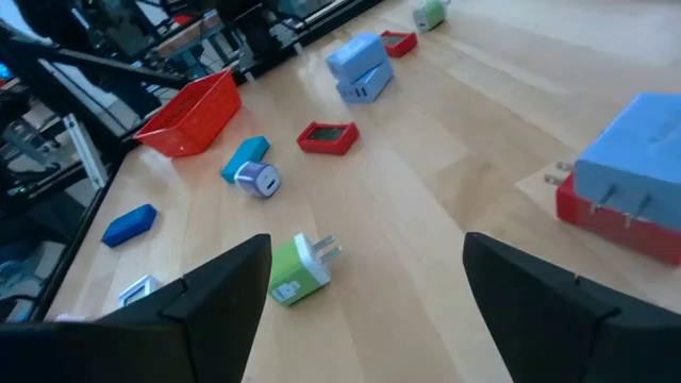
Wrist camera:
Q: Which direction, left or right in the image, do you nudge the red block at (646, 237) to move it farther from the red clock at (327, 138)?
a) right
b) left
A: a
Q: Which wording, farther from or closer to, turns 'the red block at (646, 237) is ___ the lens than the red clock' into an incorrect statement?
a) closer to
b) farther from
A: b
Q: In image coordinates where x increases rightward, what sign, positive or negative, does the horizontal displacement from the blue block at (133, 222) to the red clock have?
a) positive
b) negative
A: a
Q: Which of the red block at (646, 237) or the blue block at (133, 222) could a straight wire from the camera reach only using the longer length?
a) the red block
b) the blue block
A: b
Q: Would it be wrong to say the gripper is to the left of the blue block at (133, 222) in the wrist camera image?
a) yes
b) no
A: a
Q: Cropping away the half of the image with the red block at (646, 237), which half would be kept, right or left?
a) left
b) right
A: a
